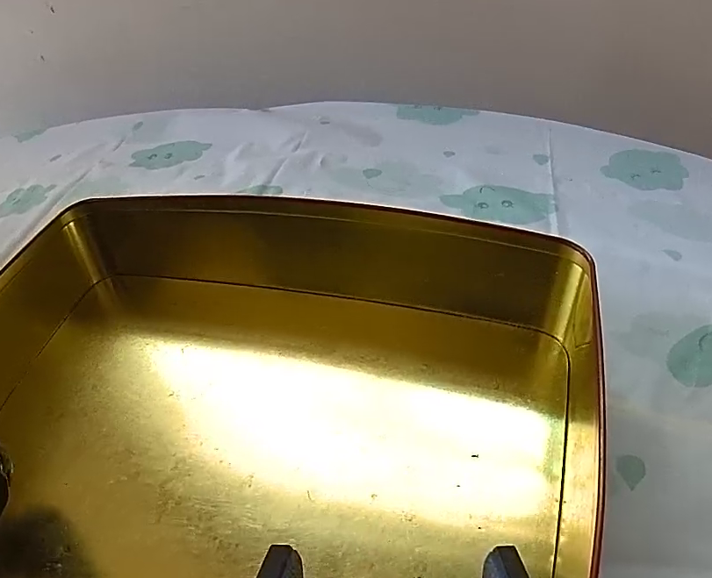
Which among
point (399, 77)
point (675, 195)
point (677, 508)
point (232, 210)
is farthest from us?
point (399, 77)

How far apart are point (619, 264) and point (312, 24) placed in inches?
15.78

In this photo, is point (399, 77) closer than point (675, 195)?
No

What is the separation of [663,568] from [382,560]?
0.09m

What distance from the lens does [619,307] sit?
0.23 meters

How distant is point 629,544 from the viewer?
0.14 metres

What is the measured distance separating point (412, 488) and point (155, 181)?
0.28 meters

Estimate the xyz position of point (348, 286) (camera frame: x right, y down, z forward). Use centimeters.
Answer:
(-0.3, -0.1, 22.9)

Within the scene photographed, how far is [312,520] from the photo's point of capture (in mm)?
160

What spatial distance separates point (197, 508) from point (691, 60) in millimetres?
534

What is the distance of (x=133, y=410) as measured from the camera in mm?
200

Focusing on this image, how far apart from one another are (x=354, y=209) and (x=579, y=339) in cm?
9.6

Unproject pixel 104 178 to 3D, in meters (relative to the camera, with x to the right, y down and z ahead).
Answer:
(-0.187, -0.092, 0.373)

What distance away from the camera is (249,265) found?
0.24 meters

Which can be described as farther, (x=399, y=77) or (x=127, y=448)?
(x=399, y=77)

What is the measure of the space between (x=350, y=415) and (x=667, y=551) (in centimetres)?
12.2

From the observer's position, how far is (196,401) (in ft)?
0.66

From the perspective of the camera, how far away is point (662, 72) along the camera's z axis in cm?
43.1

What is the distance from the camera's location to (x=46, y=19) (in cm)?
55.3

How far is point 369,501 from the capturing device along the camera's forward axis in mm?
164

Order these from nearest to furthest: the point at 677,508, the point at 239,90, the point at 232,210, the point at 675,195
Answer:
the point at 677,508 → the point at 232,210 → the point at 675,195 → the point at 239,90

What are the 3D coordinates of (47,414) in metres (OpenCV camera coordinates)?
(-0.134, 0.046, 0.201)

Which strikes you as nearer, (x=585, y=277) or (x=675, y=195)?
(x=585, y=277)
